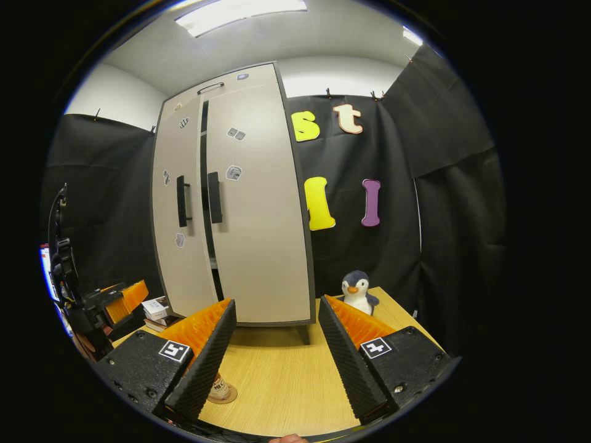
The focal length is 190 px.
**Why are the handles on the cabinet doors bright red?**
The cabinet door handles are black, not bright red.

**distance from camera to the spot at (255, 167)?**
About 16.2 inches.

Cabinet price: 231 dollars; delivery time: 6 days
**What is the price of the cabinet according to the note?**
231 dollars

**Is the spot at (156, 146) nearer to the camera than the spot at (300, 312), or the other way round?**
The spot at (300, 312).

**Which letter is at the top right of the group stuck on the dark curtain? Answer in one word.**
t

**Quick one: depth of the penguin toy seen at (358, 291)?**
About 20.7 inches.

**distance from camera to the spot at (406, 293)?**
About 38.0 inches.

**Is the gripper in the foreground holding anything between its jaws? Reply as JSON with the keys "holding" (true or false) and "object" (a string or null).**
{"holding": false, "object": null}

